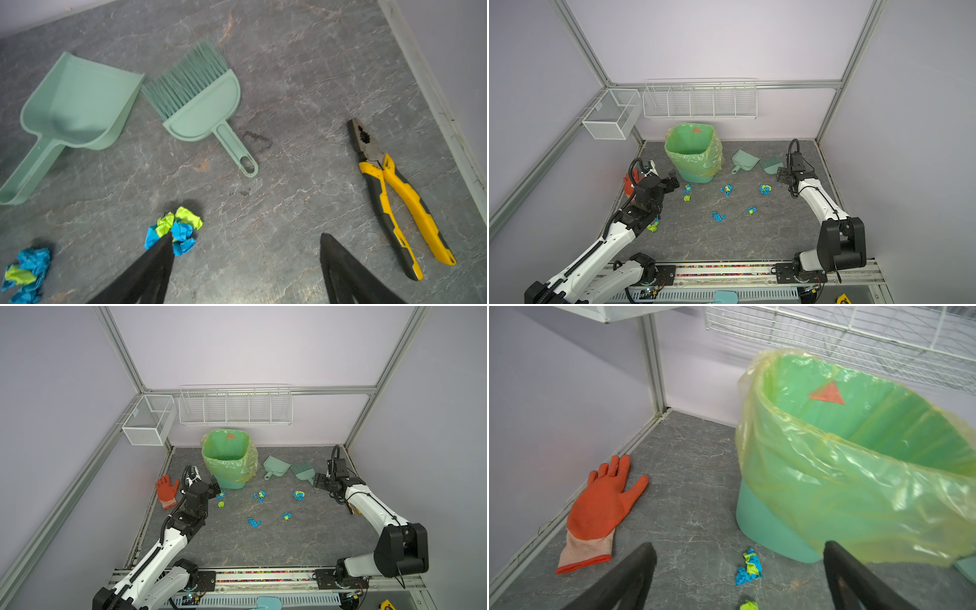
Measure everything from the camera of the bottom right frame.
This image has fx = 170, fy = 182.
Input: lateral offset of the blue-green scrap located at (747, 566) from the gripper fingers (m)?
Output: Right: 0.024 m.
Input: what sideways move puts the gripper in line with the orange glove located at (602, 506) (m)?
Output: Left: 0.244 m.
Input: From the fingertips, how far forward (along the gripper axis) is the blue-green scrap located at (747, 566) (m)?
Output: 0.121 m.
Input: Along the gripper's pointing direction, how far is the fingertip plane from the orange glove located at (602, 506) (m)?
Output: 0.186 m.
